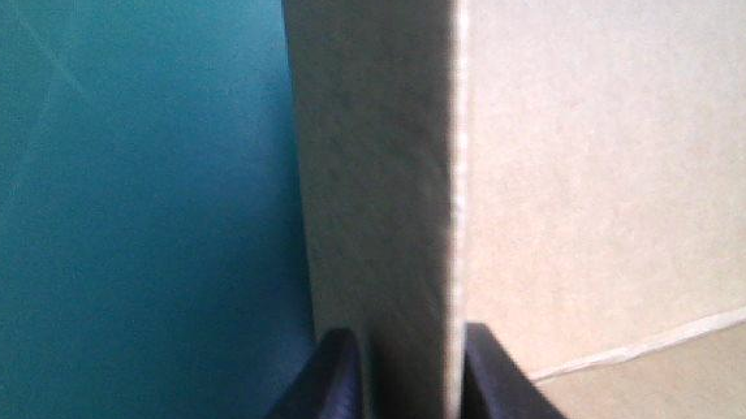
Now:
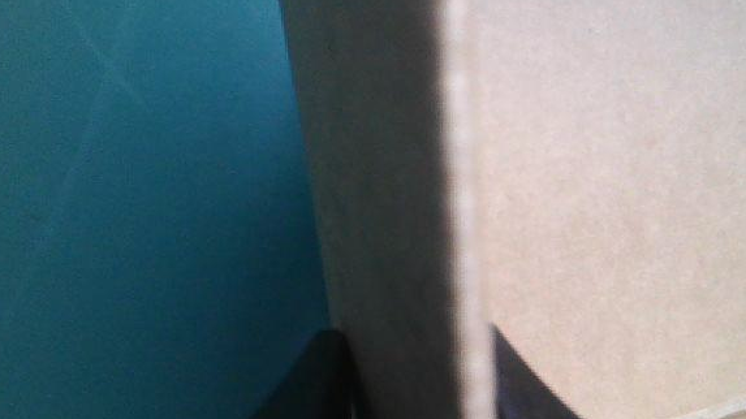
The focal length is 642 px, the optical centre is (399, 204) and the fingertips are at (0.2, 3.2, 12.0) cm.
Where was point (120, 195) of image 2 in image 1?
[74, 191]
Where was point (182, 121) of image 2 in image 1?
[138, 117]
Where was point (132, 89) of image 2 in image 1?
[83, 87]
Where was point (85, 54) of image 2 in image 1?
[32, 53]
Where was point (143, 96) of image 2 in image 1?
[96, 94]
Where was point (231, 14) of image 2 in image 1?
[193, 11]
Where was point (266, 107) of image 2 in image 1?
[235, 101]
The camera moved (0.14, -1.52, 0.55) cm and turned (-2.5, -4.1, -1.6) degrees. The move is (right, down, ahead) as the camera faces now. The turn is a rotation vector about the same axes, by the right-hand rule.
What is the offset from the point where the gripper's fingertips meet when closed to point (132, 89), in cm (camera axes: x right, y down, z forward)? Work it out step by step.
Same point in image 1: (83, 87)
Lens distortion: small
Corrected for the turn = (83, 87) rotated by (2.5, 4.1, 1.6) degrees = (139, 54)
Shift in y = 54 − 89 = -35 px
Pixels from centre = 54 − 204 = -150 px
Depth = (focal length × move down − pixels from centre × move ahead) ÷ shift = (642 × (-1.52) − (-150) × 0.55) ÷ (-35) = (-975.84 − (-82.5)) ÷ (-35) = -893.34 ÷ (-35) = 25.5 cm
Right of the camera = (x − centre x) × depth ÷ focal length = (132 − 399) × 25.5 ÷ 642 = -10.6 cm
Down from the camera = (y − centre y) × depth ÷ focal length = (89 − 204) × 25.5 ÷ 642 = -4.6 cm
From the fingertips = (right, down, depth) − fingertips = (-10.6, -4.6, 25.5) − (0.2, 3.2, 12.0) = (-10.8, -7.8, 13.5) cm
Between the fingers? no
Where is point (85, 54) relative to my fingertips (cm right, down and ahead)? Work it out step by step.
Same point in image 1: (32, 53)
Lens distortion: small
Corrected for the turn = (32, 53) rotated by (2.5, 4.1, 1.6) degrees = (91, 20)
Shift in y = 20 − 54 = -34 px
Pixels from centre = 20 − 204 = -184 px
Depth = (focal length × move down − pixels from centre × move ahead) ÷ shift = (642 × (-1.52) − (-184) × 0.55) ÷ (-34) = (-975.84 − (-101.2)) ÷ (-34) = -874.64 ÷ (-34) = 25.7 cm
Right of the camera ≈ -12.4 cm
Down from the camera ≈ -6.0 cm
From the fingertips = (right, down, depth) − fingertips = (-12.4, -6.0, 25.7) − (0.2, 3.2, 12.0) = (-12.6, -9.2, 13.7) cm
Between the fingers? no
